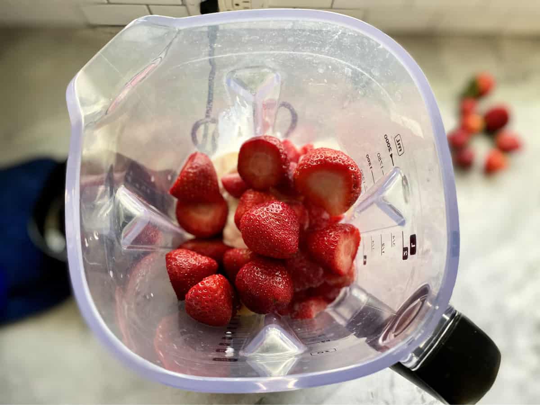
The range from the camera to the strawberry @ <328, 180> is 37.5 cm.
distance from the spot at <425, 302> to the strawberry @ <328, 180> is roughly 8.1 cm
In camera coordinates, the spot at <180, 74> has a depth of 39.4 cm.
The distance from the camera to the spot at <79, 119> is 34.7 cm.
